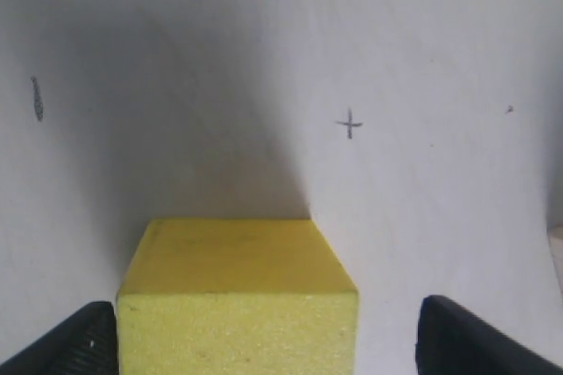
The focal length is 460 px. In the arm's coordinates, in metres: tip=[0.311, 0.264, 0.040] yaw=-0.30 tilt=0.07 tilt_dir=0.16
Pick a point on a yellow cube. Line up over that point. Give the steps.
Yellow cube: pixel (238, 358)
Going straight down, the gripper lands at: (268, 333)
Gap right in the image ≈ -0.008 m
Gap up in the image ≈ -0.004 m
Image right, in the arm's axes = (cos(yaw), sin(yaw)) = (cos(-0.30), sin(-0.30)) = (0.955, -0.296)
Image up, in the arm's axes = (-sin(yaw), cos(yaw)) = (0.296, 0.955)
Move = gap right × image right + gap up × image up = -0.008 × (0.955, -0.296) + (-0.004) × (0.296, 0.955) = (-0.009, -0.001) m
Target = tip + move = (0.311, 0.264) + (-0.009, -0.001) = (0.302, 0.263) m
Distance to move = √((-0.009)² + (-0.001)²) = 0.009 m
Lined up already (within 0.02 m)? 0.009 < 0.02, so yes
